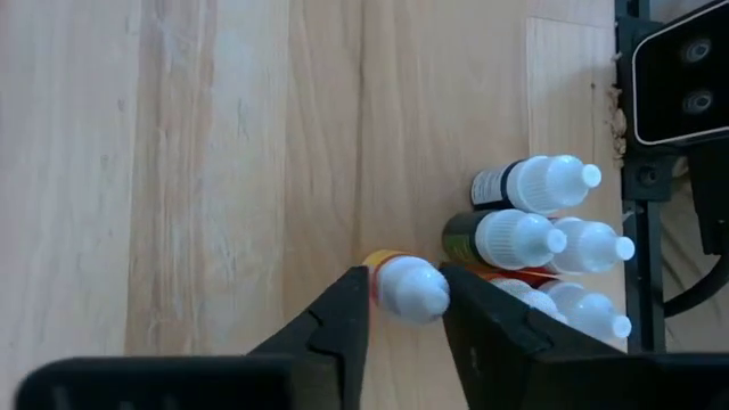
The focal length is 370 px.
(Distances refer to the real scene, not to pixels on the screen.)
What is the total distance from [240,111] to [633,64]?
151 millimetres

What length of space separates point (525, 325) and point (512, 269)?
39mm

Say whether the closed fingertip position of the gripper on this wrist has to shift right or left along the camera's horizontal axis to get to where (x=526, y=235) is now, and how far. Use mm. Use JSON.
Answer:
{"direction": "right", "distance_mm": 32}

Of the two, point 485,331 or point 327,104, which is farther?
point 327,104

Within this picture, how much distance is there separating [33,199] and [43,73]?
0.125 ft

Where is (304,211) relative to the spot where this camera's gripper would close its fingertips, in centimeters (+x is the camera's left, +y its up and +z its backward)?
(3.1, 1.8, -1.5)

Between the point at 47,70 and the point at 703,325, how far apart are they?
0.265 m

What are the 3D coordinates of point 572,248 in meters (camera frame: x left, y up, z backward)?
(-0.056, -0.011, -0.100)

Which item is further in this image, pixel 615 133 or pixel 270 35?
pixel 615 133

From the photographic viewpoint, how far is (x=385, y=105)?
0.436 feet

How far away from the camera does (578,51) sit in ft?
0.501

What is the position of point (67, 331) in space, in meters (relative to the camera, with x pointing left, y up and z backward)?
(0.088, -0.036, -0.107)

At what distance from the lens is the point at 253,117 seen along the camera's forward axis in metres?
0.122

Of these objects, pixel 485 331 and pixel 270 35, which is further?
pixel 270 35

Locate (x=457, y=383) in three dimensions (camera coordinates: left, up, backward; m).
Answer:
(-0.032, -0.062, -0.132)

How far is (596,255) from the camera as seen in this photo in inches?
3.84

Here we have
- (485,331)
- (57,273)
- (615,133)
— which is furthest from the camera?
(615,133)

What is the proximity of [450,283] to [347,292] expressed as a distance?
28 millimetres

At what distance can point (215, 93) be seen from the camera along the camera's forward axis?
0.395 feet

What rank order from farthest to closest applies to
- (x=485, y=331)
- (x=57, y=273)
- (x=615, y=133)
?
(x=615, y=133) → (x=57, y=273) → (x=485, y=331)

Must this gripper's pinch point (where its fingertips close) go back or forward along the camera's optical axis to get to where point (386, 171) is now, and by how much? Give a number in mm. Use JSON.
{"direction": "forward", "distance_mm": 22}

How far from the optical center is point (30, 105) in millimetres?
109

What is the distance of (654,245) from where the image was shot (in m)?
0.156

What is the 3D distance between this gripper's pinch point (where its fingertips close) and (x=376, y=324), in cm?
2.8

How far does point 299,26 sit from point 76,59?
0.070 m

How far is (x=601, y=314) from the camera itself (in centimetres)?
9.4

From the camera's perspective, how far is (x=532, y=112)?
0.146 metres
